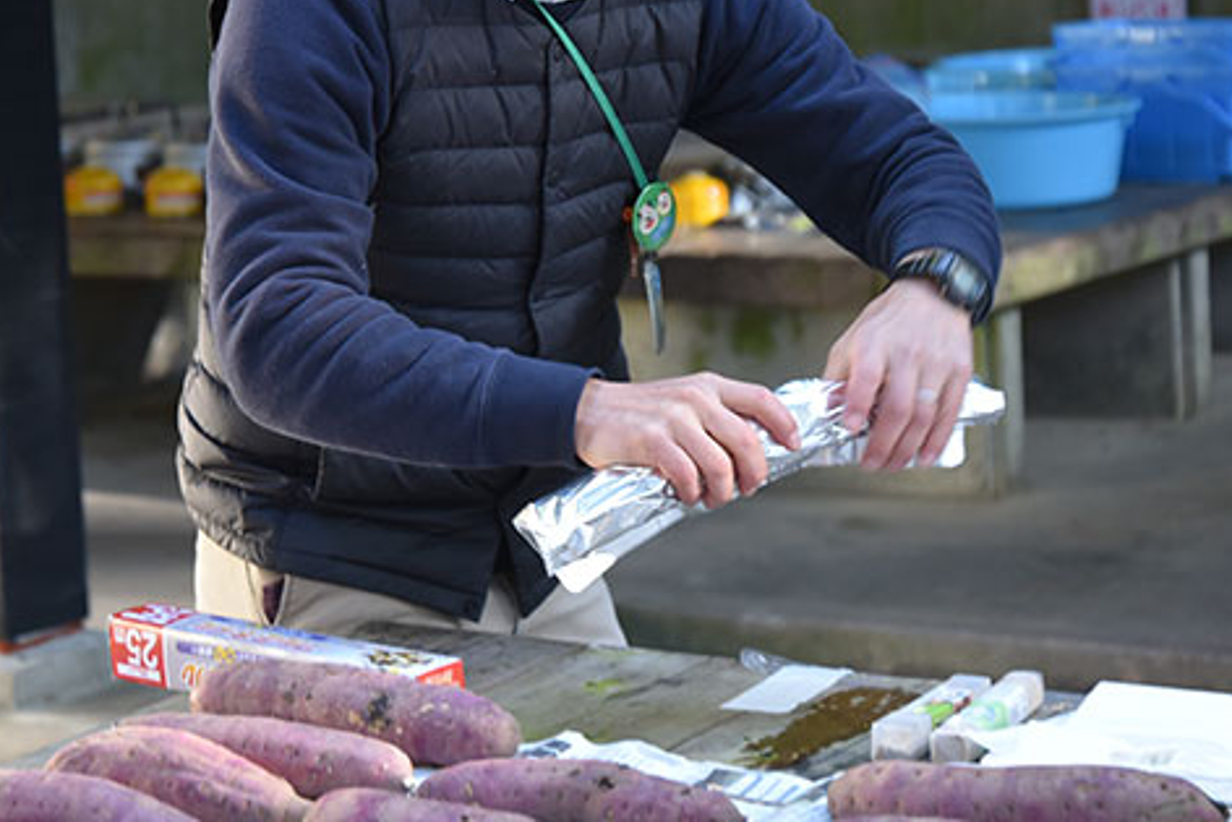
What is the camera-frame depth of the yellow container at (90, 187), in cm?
848.4
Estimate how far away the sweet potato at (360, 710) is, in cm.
245.3
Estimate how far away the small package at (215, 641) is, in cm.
271.1
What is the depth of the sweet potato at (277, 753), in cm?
235.2
